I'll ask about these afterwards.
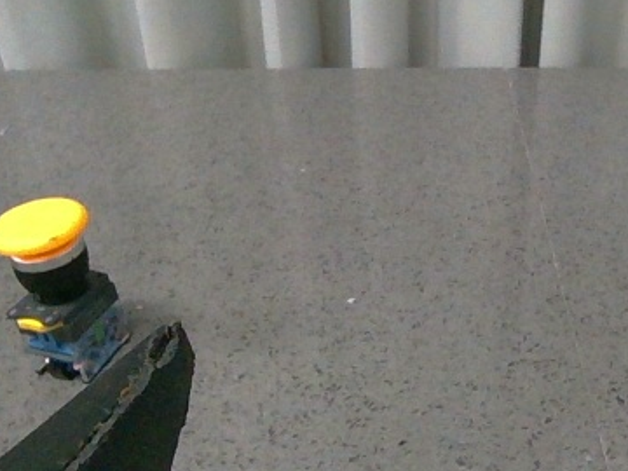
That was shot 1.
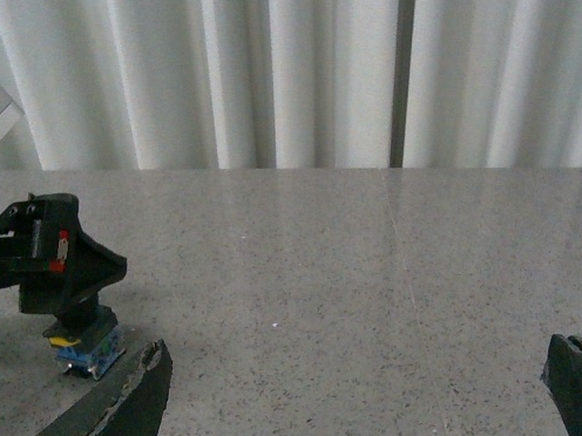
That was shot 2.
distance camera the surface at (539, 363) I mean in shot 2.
12.1 inches
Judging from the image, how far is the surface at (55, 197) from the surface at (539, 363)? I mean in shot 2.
12.8 inches
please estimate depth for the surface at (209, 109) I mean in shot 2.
26.9 inches
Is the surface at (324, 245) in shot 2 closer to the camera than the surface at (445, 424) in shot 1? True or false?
False
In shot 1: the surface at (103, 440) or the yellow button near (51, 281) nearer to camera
The surface at (103, 440)
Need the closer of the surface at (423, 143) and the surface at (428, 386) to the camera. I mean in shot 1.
The surface at (428, 386)
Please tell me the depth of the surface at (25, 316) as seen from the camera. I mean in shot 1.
12.3 inches
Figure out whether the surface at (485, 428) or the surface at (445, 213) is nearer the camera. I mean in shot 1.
The surface at (485, 428)
